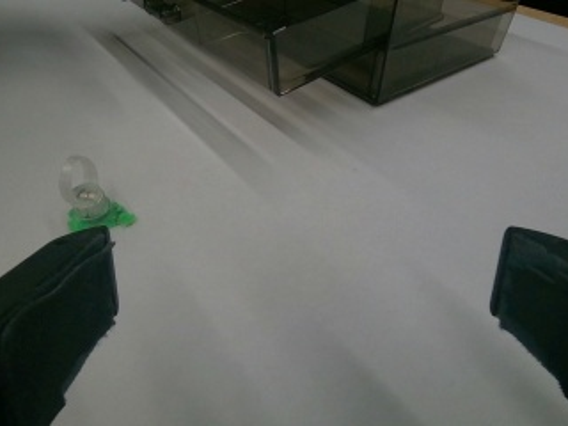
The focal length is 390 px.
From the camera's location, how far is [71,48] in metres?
0.306

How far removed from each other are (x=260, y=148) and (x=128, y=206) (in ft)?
0.249

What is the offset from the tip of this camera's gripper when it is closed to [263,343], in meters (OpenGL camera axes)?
(-0.011, -0.036, -0.017)

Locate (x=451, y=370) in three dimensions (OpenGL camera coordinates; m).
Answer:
(0.054, -0.051, -0.125)

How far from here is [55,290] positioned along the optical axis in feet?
0.197

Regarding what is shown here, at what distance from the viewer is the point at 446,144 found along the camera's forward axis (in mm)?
218

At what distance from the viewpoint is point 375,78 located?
234 millimetres

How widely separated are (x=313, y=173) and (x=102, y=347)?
4.82 inches

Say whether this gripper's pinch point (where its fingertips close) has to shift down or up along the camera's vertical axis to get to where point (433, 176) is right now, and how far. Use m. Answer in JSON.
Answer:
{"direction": "up", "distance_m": 0.027}

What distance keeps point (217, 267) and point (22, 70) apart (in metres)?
0.245

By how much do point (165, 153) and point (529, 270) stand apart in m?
0.175

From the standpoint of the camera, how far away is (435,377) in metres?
0.123

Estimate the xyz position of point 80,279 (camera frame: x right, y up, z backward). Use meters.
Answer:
(-0.036, -0.012, -0.067)

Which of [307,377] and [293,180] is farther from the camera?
[293,180]

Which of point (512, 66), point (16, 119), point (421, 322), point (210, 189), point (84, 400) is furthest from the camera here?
point (512, 66)

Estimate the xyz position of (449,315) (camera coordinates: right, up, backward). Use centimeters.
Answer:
(5.9, -3.7, -14.0)

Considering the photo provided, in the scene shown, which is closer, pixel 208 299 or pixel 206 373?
pixel 206 373

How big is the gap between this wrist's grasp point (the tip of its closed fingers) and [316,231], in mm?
56

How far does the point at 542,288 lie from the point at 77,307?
0.088m

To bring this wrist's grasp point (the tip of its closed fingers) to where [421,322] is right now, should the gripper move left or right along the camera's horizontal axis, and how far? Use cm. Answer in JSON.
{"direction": "right", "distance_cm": 4.4}

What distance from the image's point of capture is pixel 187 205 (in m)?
0.177

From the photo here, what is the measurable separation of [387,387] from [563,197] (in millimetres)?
136

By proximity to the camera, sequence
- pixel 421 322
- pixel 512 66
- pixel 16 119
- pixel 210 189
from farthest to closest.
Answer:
1. pixel 512 66
2. pixel 16 119
3. pixel 210 189
4. pixel 421 322

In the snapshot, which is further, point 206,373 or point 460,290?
point 460,290

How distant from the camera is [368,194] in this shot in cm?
18.6

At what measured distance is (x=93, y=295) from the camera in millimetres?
70

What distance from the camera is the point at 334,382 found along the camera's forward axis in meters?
0.121
